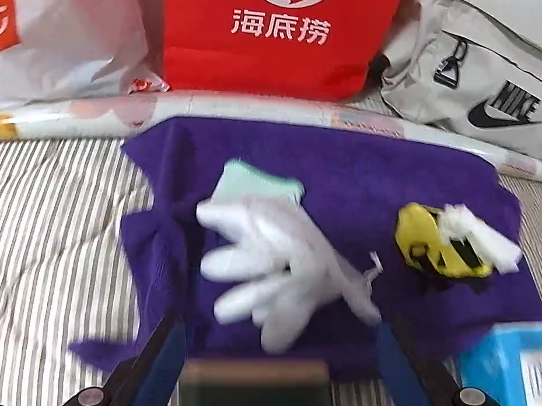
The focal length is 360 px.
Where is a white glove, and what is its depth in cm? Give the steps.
Position in the image: (282, 251)
Opposite edges: (264, 197), (303, 329)
Size in the image = √((303 − 264)² + (329 − 197)²) = 138 px
Physical size ≈ 8.8 cm
Distance = focal length × physical size / size in the image = 360 × 8.8 / 138 = 23.0 cm
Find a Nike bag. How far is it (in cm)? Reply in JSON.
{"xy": [460, 72], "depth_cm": 34.9}
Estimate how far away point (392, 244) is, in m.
0.303
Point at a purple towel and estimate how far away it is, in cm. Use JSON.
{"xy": [356, 177], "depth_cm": 33.3}
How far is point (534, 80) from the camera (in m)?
0.357
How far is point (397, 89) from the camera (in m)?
0.398
